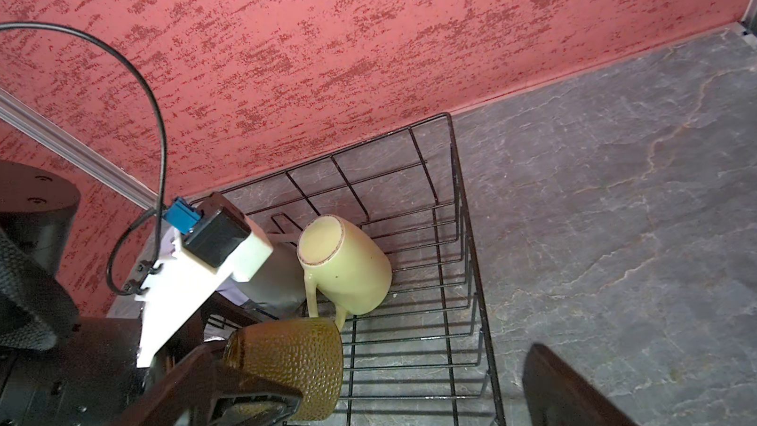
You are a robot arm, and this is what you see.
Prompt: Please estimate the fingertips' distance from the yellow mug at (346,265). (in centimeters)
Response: 22.9 cm away.

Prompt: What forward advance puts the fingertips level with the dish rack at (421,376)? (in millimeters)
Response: I'd say 155 mm.

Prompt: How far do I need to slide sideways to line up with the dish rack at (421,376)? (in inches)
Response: Roughly 2.3 in to the right.

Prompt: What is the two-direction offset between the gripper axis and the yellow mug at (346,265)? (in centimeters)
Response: Go 2.0 cm to the left and 12.3 cm down.

